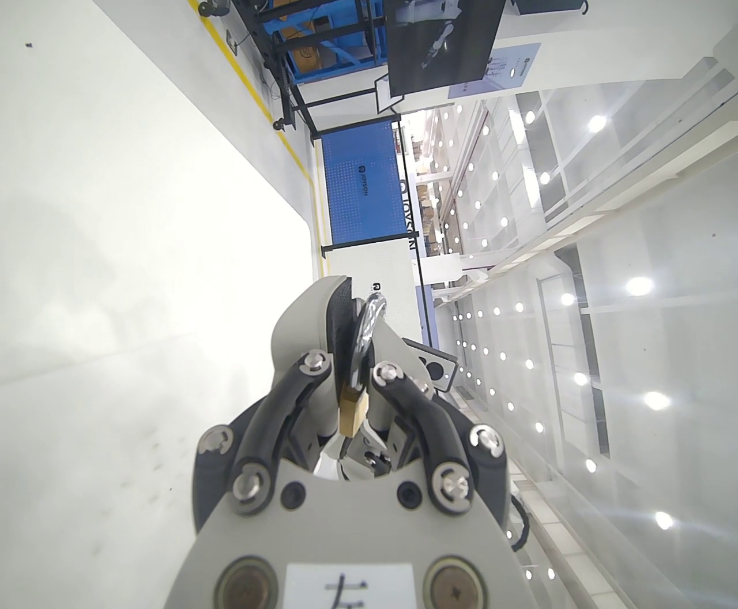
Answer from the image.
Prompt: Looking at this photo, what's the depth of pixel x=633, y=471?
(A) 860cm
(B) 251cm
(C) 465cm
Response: (C)

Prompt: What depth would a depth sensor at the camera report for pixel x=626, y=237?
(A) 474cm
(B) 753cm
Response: (A)

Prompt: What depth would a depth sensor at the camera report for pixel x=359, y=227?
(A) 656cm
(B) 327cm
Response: (B)

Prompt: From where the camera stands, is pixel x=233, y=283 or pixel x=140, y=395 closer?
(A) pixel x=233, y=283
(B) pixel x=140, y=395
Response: (B)

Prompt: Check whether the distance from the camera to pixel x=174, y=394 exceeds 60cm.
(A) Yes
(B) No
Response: (B)

